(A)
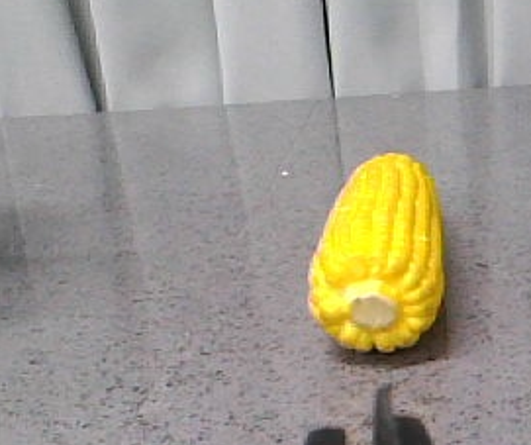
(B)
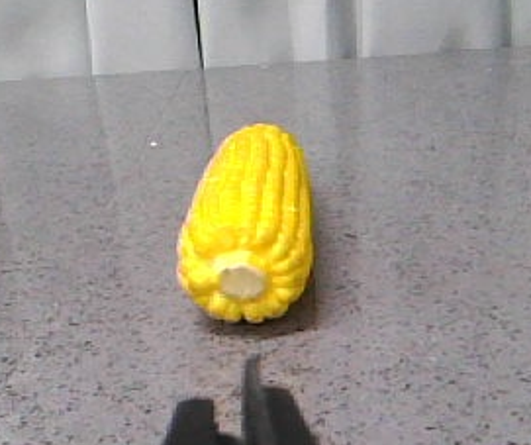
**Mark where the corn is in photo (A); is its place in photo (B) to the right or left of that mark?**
left

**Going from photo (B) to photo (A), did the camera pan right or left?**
left

